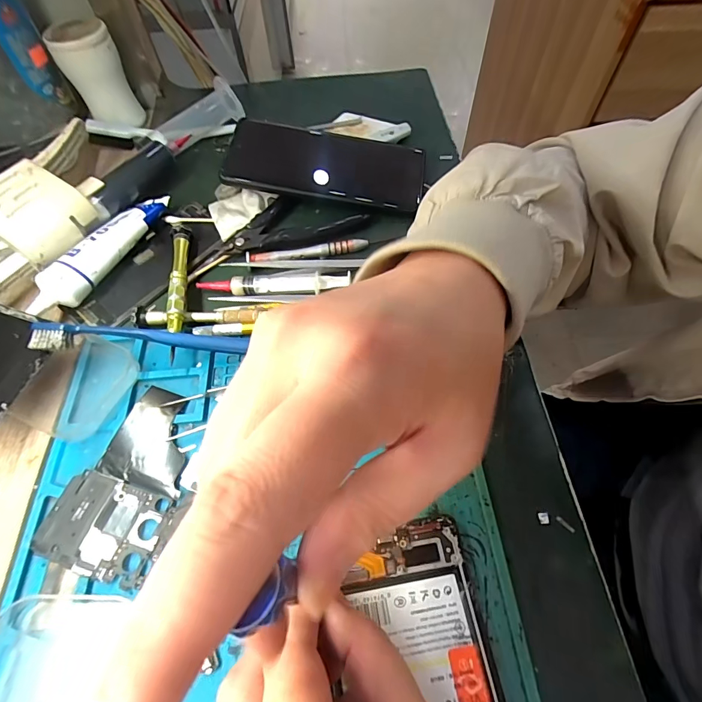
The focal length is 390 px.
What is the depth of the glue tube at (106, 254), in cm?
29.6
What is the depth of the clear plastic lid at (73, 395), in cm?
24.8
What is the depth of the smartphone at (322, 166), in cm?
32.5
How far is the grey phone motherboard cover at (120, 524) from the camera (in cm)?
20.5
